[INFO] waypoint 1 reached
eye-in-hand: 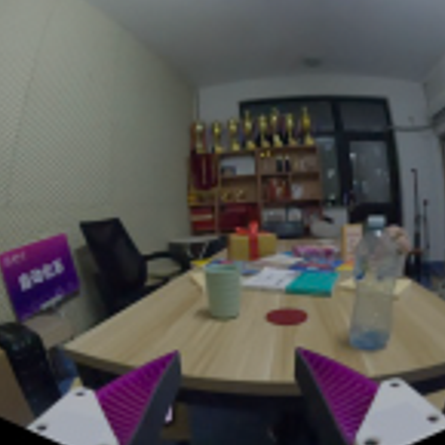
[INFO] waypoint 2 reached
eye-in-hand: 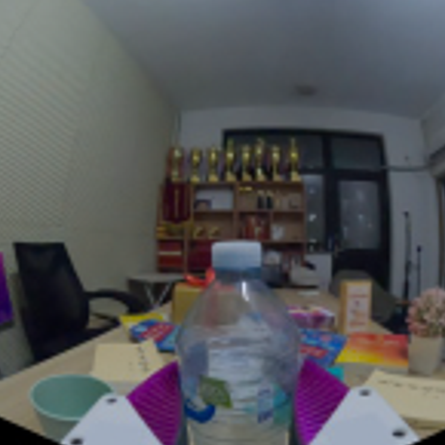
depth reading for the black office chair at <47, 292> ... 1.23 metres
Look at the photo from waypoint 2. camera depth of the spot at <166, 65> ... 2.77 metres
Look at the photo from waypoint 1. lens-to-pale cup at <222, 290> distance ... 0.55 metres
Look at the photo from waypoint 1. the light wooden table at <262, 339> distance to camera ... 0.47 metres
